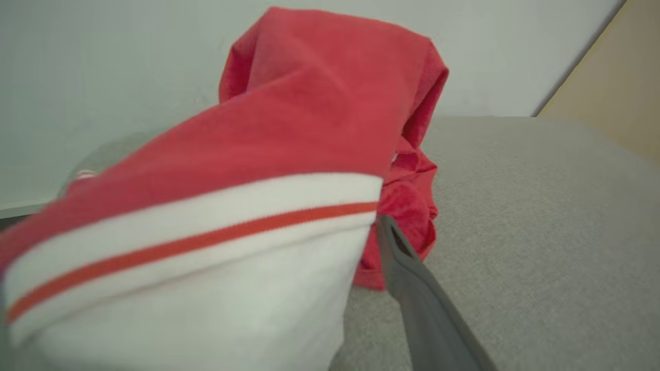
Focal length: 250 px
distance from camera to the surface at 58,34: 27 cm.
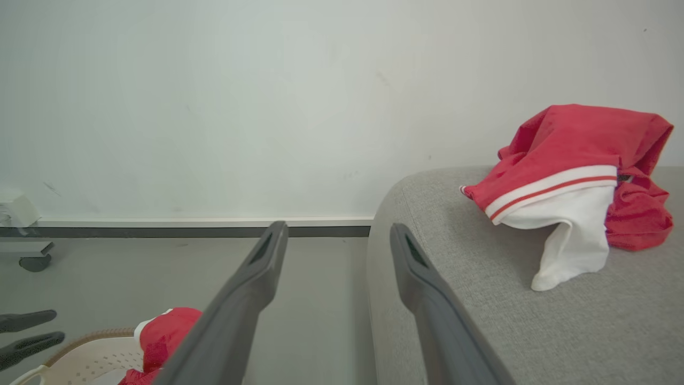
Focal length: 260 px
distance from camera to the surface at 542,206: 19 cm.
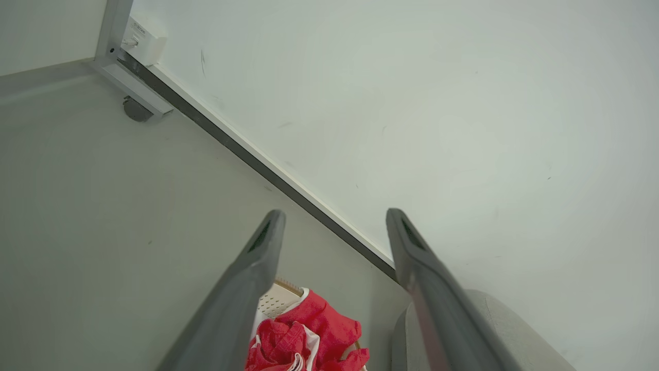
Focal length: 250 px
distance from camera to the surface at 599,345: 96 cm.
